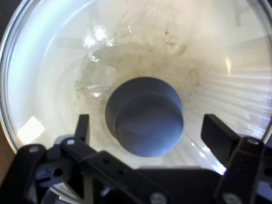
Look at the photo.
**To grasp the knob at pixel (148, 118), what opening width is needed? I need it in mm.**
About 61 millimeters, judging by the image.

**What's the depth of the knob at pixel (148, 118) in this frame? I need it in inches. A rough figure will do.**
The knob at pixel (148, 118) sits about 6 inches away.

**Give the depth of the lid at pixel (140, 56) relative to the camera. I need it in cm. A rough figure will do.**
Roughly 26 centimeters from the viewpoint.

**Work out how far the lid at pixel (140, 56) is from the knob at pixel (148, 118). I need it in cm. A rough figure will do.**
~13 centimeters

